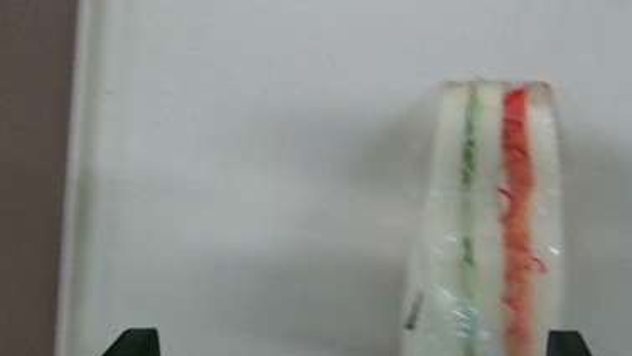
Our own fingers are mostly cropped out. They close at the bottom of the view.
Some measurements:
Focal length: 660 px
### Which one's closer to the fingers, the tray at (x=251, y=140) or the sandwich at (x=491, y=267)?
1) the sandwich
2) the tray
1

